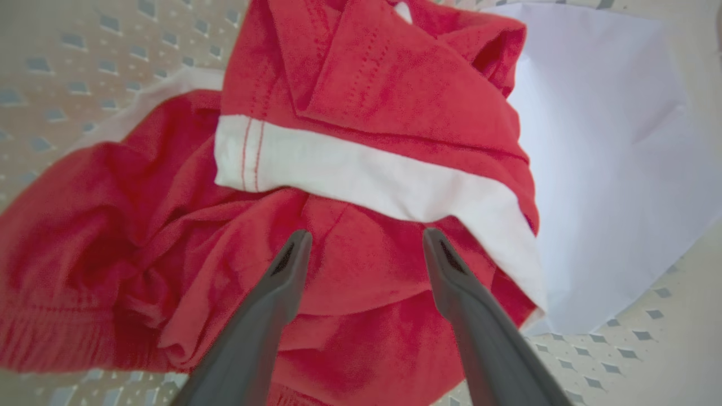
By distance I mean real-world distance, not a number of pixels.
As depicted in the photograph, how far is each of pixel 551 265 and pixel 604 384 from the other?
0.228 ft

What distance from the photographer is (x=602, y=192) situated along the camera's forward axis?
15.3 cm

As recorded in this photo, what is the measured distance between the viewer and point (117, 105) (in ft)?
0.403

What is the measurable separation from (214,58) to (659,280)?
247 mm

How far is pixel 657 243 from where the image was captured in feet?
0.435

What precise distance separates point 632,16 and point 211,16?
18.4 cm

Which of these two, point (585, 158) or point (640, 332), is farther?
point (585, 158)

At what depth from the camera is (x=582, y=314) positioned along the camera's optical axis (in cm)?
15.3

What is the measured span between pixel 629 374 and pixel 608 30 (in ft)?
0.530

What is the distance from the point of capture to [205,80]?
0.133 metres

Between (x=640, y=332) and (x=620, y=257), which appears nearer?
(x=640, y=332)

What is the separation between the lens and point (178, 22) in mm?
106

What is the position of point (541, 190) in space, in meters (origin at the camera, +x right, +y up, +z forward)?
(0.110, 0.015, 0.166)

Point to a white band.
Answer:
(367, 180)

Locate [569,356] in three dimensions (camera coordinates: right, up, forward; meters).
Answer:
(0.108, -0.073, 0.138)

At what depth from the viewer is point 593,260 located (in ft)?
0.517

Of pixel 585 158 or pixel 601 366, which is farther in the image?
pixel 585 158

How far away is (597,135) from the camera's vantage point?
0.148m
